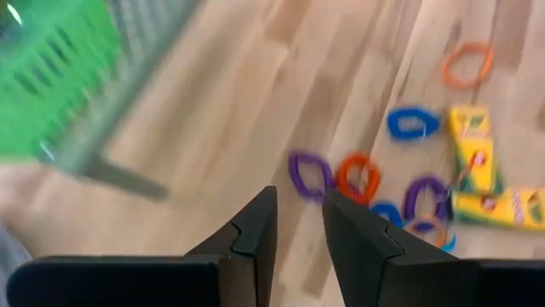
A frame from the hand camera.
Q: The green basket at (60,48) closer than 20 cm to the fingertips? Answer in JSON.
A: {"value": true}
